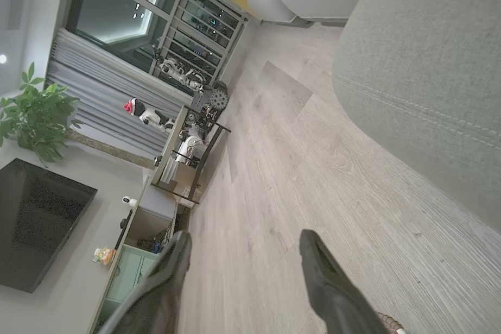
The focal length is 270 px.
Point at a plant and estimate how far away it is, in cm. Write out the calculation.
Location: (32, 121)
Edge pixels: (20, 147), (57, 84)
Span in pixels = sqrt((57 - 20)**2 + (147 - 84)**2) = 73 px
Actual span ~ 85.6 cm
Depth = focal length * actual span / span in pixels = 270 * 85.6 / 73 = 316.6 cm
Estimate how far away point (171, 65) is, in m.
3.17
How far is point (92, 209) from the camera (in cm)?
250.4
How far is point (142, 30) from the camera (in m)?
3.56
